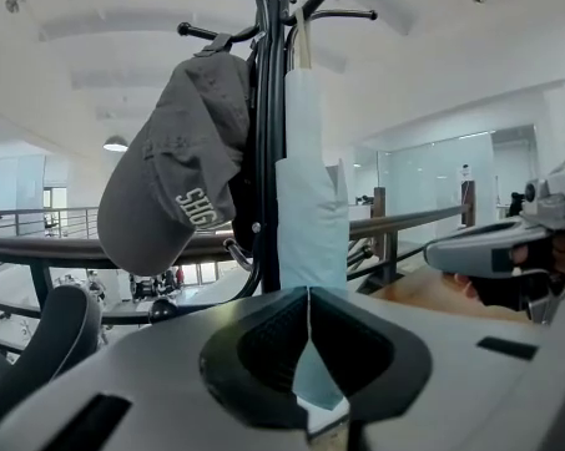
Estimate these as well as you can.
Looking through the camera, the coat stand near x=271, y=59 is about 181 mm away.
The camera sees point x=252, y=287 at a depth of 229 mm.
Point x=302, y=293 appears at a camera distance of 102 mm.
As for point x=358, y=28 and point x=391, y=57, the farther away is point x=391, y=57.
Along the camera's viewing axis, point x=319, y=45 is 2282 mm out.
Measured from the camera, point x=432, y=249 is 144 mm away.
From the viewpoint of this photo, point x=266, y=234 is 214 mm away.
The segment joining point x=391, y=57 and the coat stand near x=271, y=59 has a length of 3833 mm.
